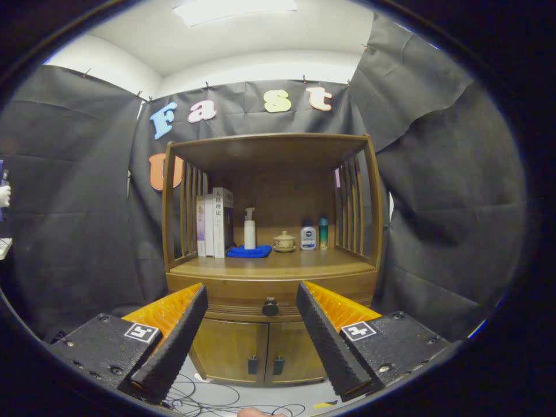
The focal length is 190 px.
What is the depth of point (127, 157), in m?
1.078
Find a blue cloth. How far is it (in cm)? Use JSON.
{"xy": [238, 252], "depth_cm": 62.3}
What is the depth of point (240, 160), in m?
0.622
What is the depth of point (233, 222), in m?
0.771
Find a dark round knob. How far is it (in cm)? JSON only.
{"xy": [269, 310], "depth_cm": 36.3}
